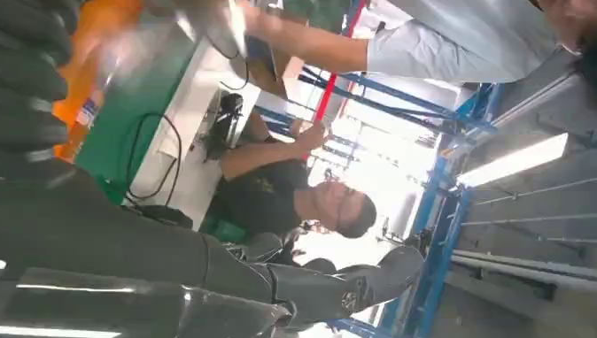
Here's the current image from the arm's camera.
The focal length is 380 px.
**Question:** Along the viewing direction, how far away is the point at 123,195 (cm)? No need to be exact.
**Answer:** About 76 centimetres

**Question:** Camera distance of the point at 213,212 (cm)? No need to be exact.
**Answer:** About 144 centimetres

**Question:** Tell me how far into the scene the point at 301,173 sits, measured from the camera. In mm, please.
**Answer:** About 1458 millimetres

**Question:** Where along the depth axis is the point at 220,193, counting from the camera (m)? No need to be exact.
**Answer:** About 1.40 metres

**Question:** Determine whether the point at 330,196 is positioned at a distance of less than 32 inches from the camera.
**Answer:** No

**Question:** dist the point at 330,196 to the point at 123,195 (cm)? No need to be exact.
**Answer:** About 73 centimetres

